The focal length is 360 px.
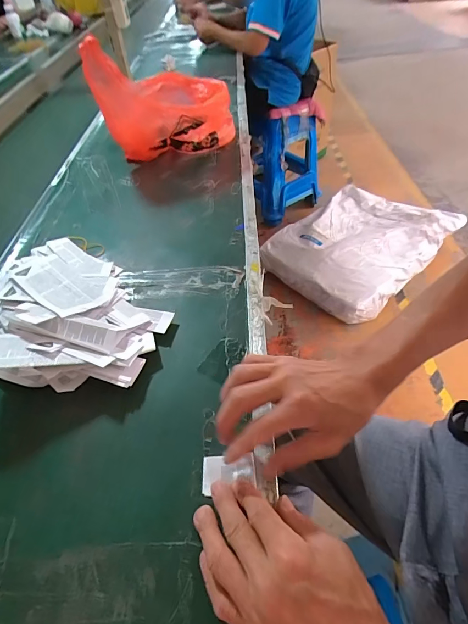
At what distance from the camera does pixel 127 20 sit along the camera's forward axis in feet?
3.31

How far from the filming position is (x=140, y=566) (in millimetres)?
297

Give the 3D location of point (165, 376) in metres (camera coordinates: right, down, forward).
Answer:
(-0.079, 0.075, 0.418)

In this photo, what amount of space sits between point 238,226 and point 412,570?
0.51 meters

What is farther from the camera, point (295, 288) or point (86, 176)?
point (295, 288)

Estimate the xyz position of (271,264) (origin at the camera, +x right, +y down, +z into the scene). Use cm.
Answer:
(15.2, -19.5, 148.7)

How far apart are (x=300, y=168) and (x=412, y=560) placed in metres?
1.92

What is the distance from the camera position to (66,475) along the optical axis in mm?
346

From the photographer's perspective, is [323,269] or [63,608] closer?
[63,608]

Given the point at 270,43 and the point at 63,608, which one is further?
the point at 270,43

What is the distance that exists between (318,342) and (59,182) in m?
0.98

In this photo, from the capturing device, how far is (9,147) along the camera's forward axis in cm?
147.4

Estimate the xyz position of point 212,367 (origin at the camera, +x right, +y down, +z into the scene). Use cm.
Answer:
(-2.5, 6.4, 42.1)

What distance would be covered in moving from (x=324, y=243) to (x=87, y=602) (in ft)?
4.38

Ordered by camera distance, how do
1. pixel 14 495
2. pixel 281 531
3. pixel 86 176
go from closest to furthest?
1. pixel 281 531
2. pixel 14 495
3. pixel 86 176

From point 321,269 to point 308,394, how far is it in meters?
1.07

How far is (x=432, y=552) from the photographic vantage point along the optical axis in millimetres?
397

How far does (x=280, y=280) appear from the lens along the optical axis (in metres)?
1.51

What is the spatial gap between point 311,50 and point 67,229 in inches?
65.68

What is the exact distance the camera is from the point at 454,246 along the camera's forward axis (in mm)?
1623

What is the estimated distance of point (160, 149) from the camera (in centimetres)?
75.6

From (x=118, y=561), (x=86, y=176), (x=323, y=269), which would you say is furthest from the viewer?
(x=323, y=269)

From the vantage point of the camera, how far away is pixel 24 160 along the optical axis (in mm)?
1542
